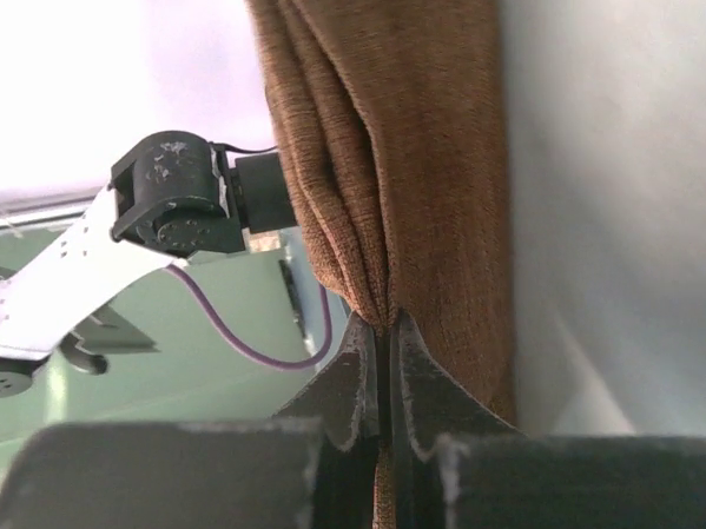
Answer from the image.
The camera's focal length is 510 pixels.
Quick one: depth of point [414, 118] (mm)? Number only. 129
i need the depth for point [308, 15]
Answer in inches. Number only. 4.8
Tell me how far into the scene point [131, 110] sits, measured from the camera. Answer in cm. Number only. 67.2
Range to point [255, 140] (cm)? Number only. 76.1
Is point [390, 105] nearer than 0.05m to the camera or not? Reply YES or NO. NO
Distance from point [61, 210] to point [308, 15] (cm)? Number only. 75.4
